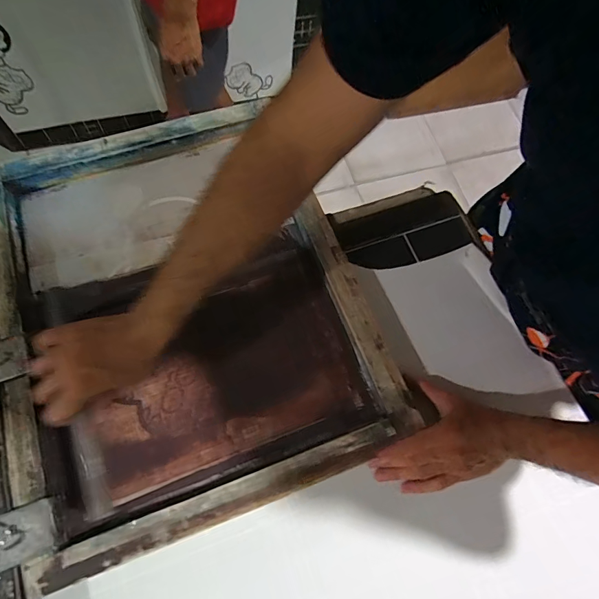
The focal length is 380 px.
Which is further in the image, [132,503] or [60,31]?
[60,31]

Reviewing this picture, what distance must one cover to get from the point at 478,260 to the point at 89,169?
0.601 meters

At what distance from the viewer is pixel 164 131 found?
58.7 centimetres

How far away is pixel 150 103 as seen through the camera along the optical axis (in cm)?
142.0

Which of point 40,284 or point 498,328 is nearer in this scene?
point 40,284

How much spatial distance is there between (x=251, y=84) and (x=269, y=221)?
4.464 ft

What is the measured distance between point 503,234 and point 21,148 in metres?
1.701

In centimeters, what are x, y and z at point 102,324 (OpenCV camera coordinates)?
(-20.7, 2.7, 38.8)

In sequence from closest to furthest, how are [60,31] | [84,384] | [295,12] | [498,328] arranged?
[84,384] → [498,328] → [60,31] → [295,12]

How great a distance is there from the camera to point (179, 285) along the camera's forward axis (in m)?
0.368

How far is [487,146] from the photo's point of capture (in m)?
1.632

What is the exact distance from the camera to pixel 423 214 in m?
0.620

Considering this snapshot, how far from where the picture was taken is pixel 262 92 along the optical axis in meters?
1.539

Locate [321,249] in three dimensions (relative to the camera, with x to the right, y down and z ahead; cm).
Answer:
(3.0, -7.1, 55.7)

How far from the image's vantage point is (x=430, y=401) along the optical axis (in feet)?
1.629

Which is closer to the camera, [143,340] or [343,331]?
[143,340]

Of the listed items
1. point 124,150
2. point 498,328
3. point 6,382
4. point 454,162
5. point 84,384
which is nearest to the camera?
point 84,384

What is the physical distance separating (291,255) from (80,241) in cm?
31.6

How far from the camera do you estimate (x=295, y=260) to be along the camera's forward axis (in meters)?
0.577

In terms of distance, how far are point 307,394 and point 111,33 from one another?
129.1cm

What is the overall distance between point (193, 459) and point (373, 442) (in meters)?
0.220

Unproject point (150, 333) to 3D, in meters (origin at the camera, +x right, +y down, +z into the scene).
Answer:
(-0.153, 0.035, 0.382)

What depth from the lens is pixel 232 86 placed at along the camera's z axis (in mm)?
1436
